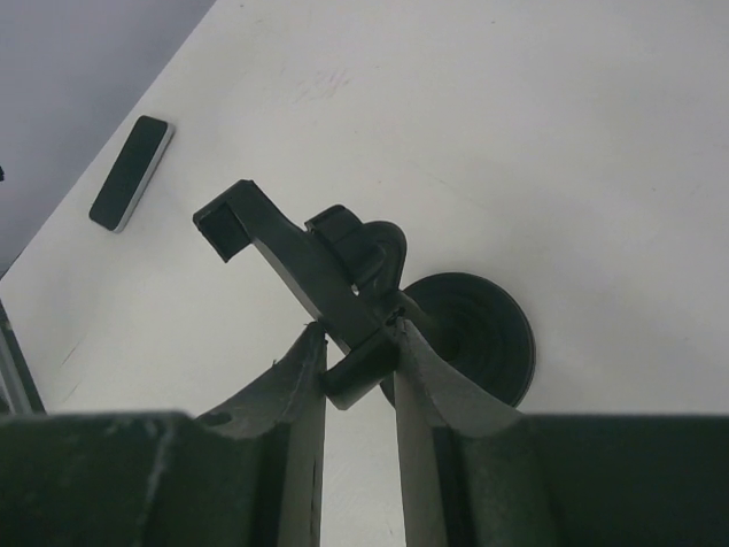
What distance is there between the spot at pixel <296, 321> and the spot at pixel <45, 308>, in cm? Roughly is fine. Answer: That's roughly 37 cm.
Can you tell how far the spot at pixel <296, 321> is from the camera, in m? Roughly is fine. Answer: Roughly 0.38 m from the viewpoint.
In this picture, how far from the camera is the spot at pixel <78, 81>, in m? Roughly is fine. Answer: I'd say 0.60 m.
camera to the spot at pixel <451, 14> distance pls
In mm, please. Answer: I'd say 413 mm.
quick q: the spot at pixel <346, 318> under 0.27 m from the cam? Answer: Yes
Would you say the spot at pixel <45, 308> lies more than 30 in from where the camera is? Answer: No
